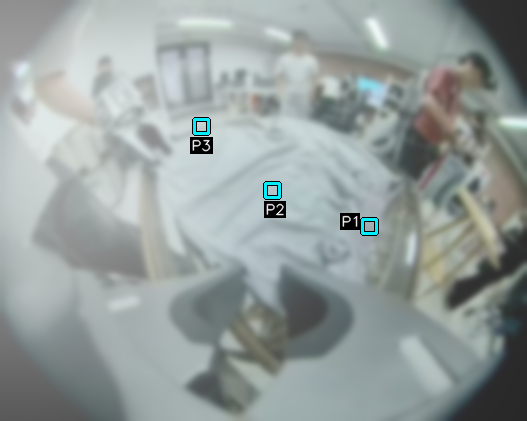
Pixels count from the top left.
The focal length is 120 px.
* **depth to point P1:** 150 millimetres.
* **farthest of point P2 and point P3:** Point P3.
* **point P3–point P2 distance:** 3486 millimetres.
